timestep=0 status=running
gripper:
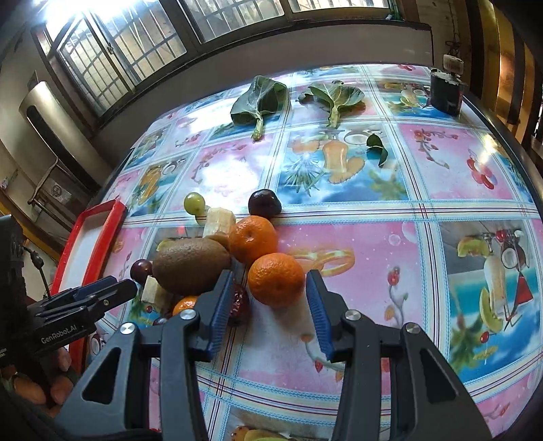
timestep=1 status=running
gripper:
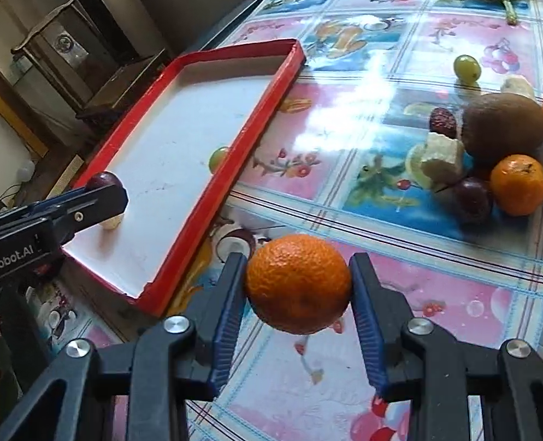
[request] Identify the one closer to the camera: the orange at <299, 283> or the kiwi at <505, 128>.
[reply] The orange.
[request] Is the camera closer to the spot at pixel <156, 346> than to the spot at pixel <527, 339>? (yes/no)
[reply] Yes.
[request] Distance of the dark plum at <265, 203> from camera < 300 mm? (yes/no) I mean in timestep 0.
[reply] Yes.
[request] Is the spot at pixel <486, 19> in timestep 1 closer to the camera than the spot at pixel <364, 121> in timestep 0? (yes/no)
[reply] No.
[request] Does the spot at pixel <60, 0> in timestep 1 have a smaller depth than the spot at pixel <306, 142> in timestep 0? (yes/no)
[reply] No.
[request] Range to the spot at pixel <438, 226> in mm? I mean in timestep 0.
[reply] 125 mm.
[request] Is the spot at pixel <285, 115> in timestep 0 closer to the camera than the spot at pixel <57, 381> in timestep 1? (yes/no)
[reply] No.
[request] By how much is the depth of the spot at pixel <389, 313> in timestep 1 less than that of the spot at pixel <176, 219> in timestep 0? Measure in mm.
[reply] 141 mm.
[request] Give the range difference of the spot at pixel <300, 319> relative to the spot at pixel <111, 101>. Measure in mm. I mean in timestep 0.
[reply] -1167 mm.
